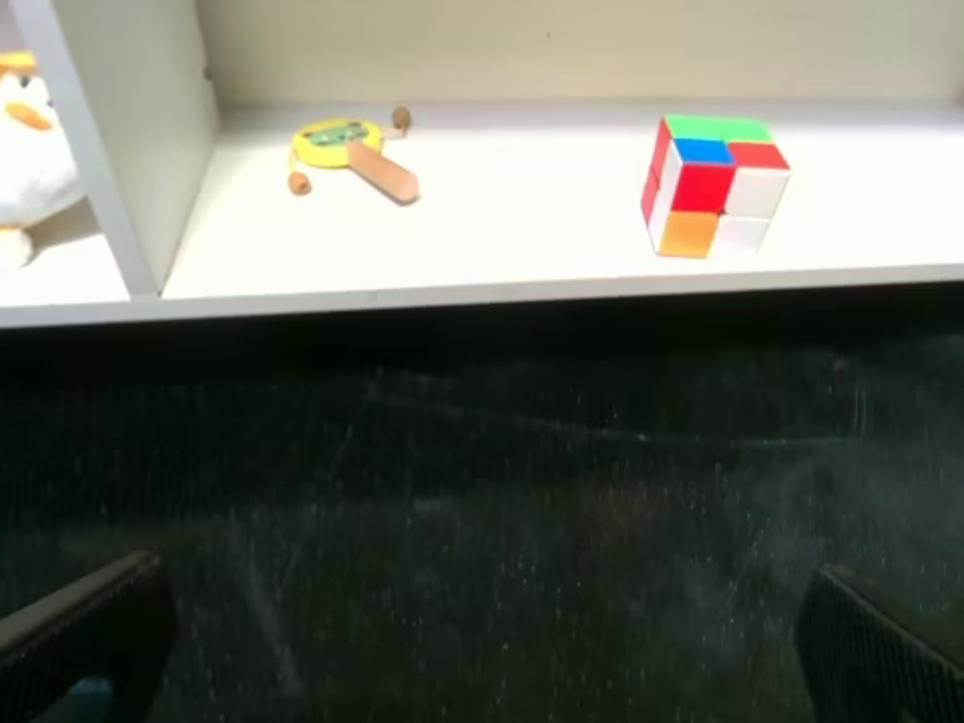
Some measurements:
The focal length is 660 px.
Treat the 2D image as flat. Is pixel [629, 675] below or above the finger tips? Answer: Below.
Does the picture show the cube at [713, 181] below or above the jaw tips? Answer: Above.
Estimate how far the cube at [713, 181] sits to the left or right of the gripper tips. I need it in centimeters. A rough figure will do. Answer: 8 cm to the right.
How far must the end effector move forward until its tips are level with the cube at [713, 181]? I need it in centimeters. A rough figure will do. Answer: Roughly 23 cm.
